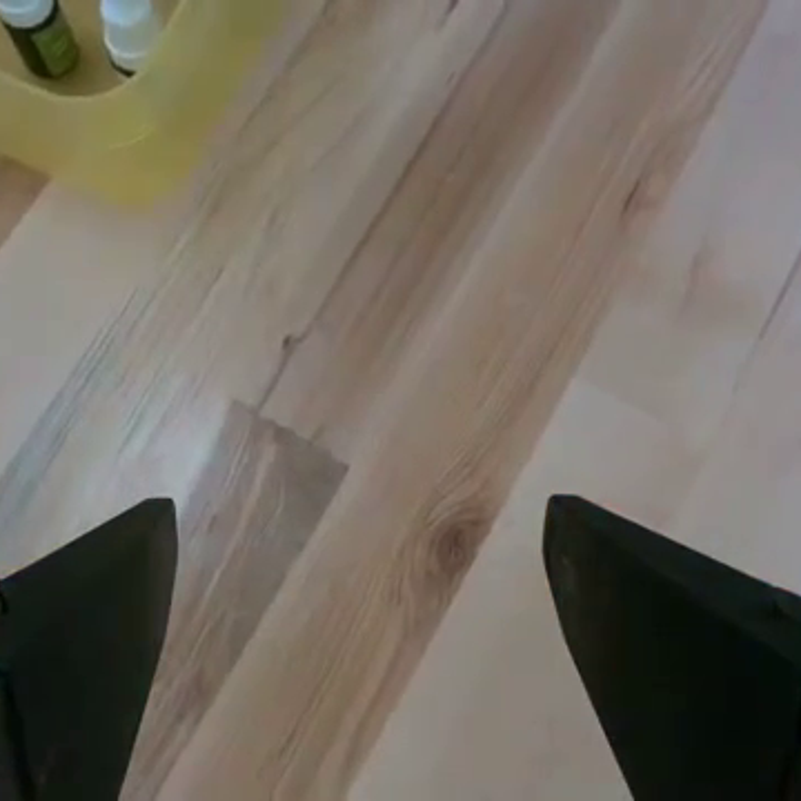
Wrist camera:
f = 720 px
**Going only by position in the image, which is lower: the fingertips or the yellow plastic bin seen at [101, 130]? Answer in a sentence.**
The fingertips are lower in the image.

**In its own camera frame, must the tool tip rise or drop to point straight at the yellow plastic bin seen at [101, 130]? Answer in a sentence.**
For the jaws to point directly at the yellow plastic bin seen at [101, 130], the camera frame direction is up.

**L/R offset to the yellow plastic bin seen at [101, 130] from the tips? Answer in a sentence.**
Laterally, the yellow plastic bin seen at [101, 130] lies away from the gripper tips by 6.2 cm to the left.

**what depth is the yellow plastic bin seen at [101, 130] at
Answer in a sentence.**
From the look of it, the yellow plastic bin seen at [101, 130] is 18.7 cm from the camera.

